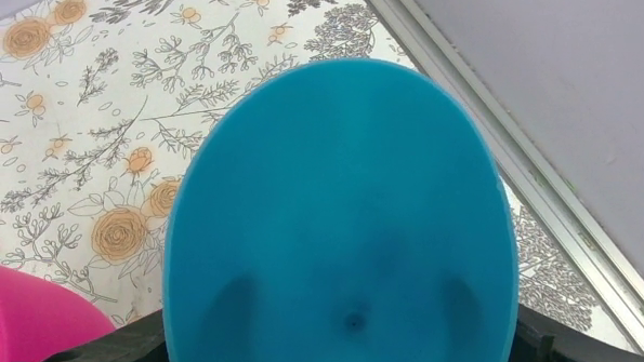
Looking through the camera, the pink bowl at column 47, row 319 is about 120 millimetres away.
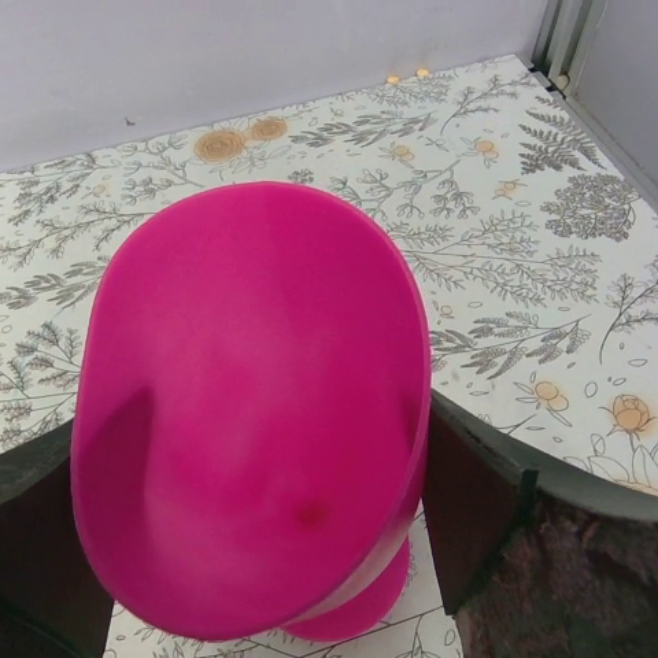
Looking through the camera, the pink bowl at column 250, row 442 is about 155 millimetres away.
